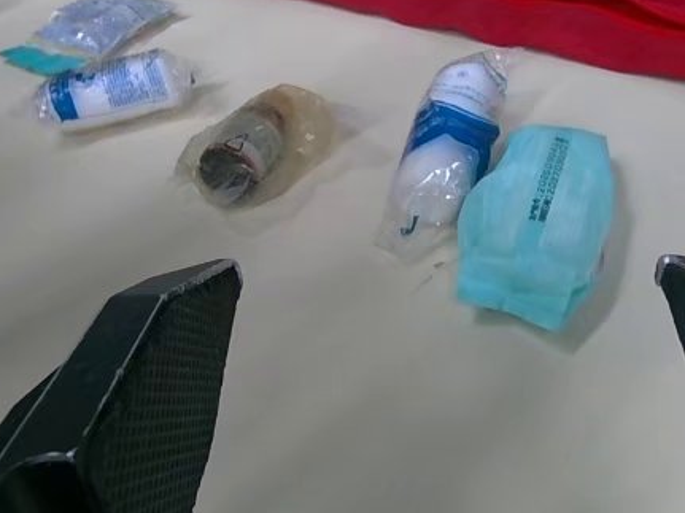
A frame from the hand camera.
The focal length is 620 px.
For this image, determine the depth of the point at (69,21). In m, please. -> I'd estimate 0.40 m.
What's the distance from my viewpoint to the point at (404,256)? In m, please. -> I'd say 0.24 m.
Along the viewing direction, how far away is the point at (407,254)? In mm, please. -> Roughly 242 mm.
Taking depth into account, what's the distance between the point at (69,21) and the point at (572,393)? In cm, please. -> Best guess: 37 cm.
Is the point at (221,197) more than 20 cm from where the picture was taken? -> Yes.
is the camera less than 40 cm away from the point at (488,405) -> Yes.
